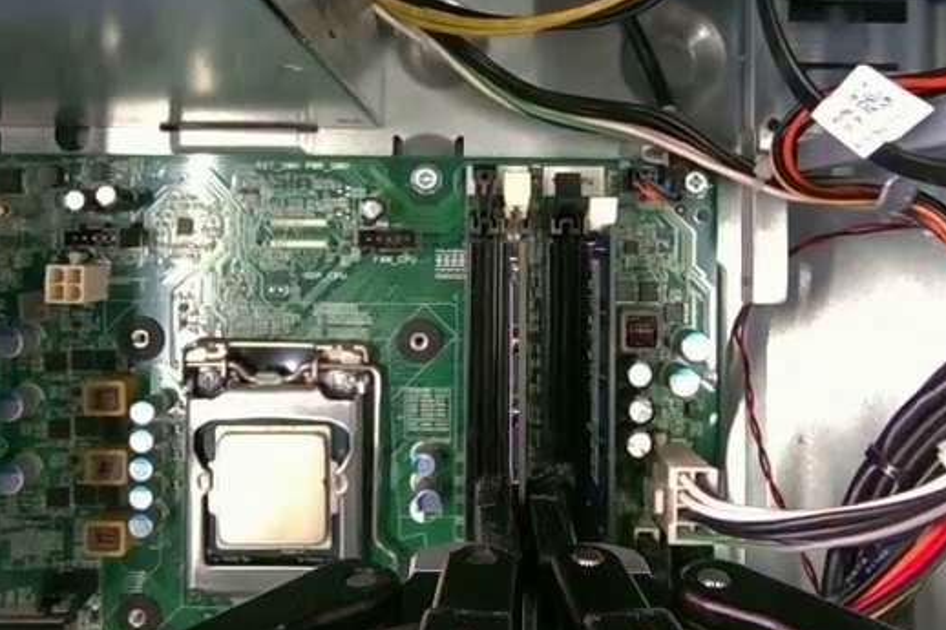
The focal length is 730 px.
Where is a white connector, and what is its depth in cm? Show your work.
Pixel: (674, 464)
Edge pixels: (672, 545), (688, 444)
Size in the image = √((688 - 672)² + (545 - 444)²) = 102 px
Actual size ≈ 2.4 cm
Distance = focal length × actual size / size in the image = 730 × 2.4 / 102 = 17.2 cm
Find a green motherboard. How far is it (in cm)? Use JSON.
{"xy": [183, 373], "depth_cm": 19.1}
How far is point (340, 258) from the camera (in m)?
0.195
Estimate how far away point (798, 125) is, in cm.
16.7
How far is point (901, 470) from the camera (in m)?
0.148
